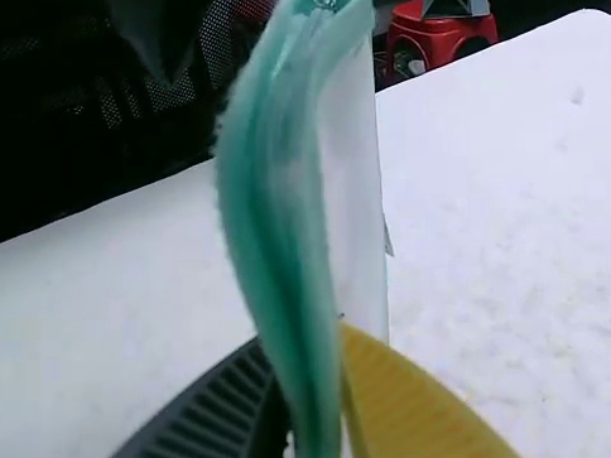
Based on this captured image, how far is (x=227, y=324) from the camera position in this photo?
36.2 cm

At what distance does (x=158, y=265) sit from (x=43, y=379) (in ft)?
0.34

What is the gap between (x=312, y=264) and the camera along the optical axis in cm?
11.1

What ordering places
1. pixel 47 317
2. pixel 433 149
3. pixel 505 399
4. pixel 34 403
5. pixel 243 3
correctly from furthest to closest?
1. pixel 243 3
2. pixel 433 149
3. pixel 47 317
4. pixel 34 403
5. pixel 505 399

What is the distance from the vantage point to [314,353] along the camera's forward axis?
0.11 m

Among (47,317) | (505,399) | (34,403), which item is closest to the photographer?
(505,399)

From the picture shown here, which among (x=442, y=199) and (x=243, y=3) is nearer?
(x=442, y=199)

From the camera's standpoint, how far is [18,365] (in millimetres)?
369

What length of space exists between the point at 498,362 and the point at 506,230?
113 mm

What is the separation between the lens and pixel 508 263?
36.1 cm

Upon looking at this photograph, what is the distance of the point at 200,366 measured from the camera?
0.34m

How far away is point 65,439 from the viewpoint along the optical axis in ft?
1.04

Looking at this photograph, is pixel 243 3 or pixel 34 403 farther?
pixel 243 3

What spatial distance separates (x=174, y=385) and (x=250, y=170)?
25.5cm

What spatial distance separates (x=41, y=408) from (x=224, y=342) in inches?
4.22

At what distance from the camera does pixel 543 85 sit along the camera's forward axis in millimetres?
535

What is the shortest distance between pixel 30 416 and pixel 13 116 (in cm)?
32.8

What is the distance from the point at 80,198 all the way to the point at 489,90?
1.467ft

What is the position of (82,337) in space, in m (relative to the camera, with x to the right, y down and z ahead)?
(-0.142, 0.069, 0.378)

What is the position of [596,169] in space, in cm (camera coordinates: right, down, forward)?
(22.1, -4.5, 42.2)

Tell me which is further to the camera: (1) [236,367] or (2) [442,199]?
(2) [442,199]

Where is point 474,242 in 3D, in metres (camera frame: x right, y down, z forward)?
(0.115, 0.009, 0.381)

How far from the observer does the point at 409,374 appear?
0.370 feet
